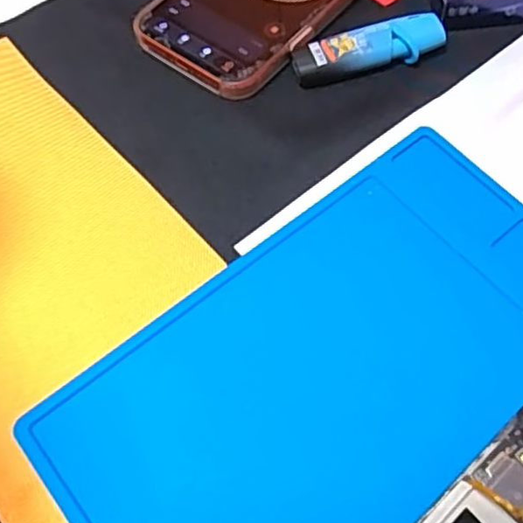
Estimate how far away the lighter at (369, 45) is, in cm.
34.8
